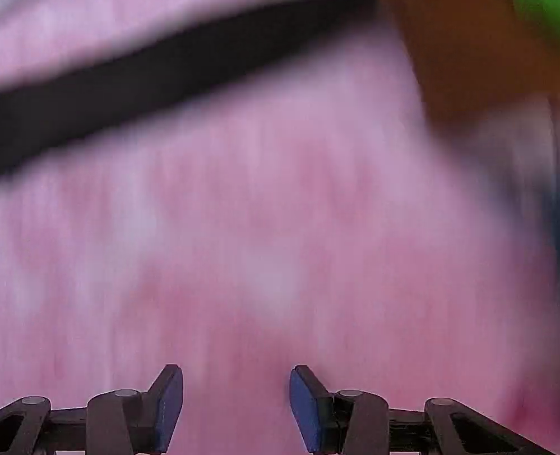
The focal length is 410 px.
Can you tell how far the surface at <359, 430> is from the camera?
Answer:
7.7 centimeters.
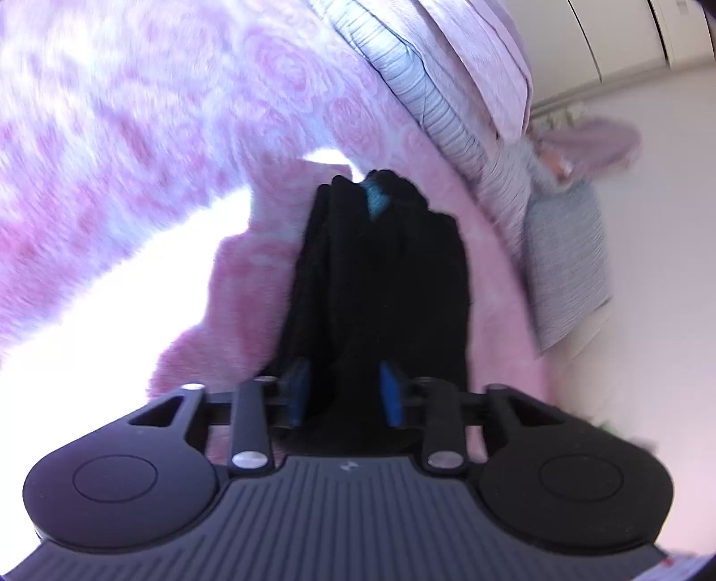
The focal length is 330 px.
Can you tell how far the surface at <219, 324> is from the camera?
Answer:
17.9 centimeters.
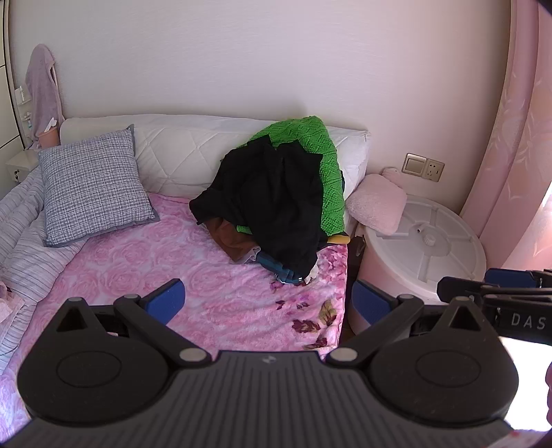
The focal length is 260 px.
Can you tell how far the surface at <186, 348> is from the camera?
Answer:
6.3 centimeters.
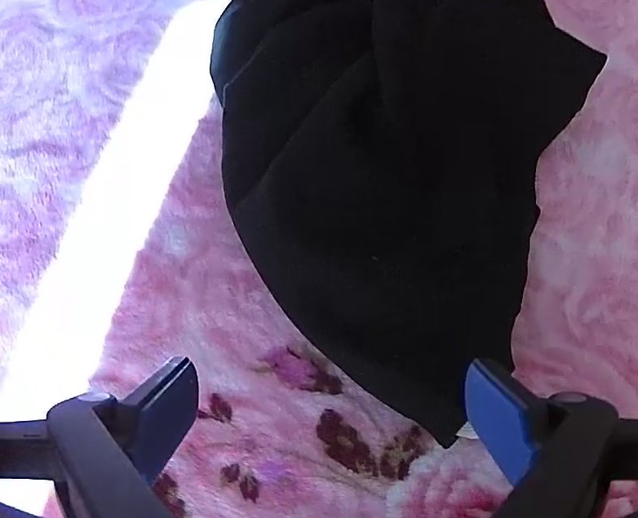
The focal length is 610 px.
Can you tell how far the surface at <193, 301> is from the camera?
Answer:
44.6 centimeters.
